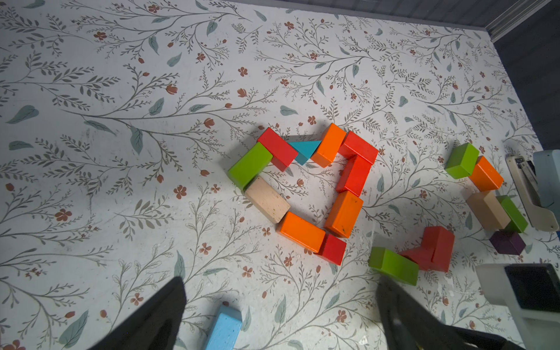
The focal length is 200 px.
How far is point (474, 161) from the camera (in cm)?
37.4
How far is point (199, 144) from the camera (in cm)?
28.9
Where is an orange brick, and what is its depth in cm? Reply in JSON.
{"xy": [347, 207], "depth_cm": 28.8}
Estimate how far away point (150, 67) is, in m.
0.301
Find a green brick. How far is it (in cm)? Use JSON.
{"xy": [388, 263], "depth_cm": 28.0}
